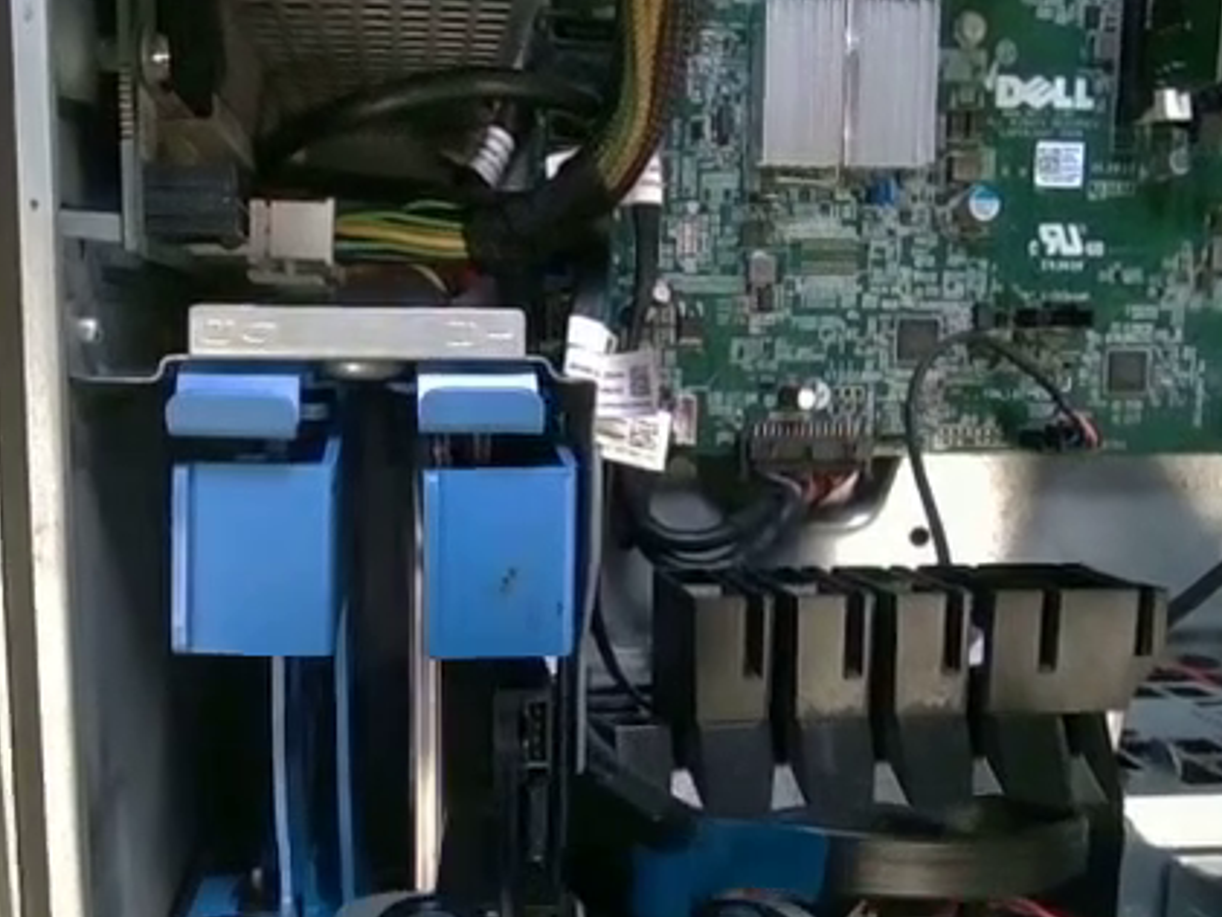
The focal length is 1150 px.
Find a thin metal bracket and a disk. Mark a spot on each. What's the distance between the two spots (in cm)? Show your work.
Thin metal bracket: at (355, 323), depth ≈ 15.2 cm
Disk: at (497, 517), depth ≈ 15.6 cm
Offset in the image plane ≈ 3.2 cm
Depth offset = 15.6 - 15.2 = 0.4 cm
Distance = √(offset in the image plane² + depth offset²) = √(3.2² + 0.4²) = 3.2 cm
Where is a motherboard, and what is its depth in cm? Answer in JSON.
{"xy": [1002, 149], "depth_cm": 29.3}
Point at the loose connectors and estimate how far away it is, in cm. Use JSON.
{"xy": [285, 230], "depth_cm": 20.2}
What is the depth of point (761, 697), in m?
0.228
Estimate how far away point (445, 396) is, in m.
0.150
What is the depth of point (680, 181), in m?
0.289
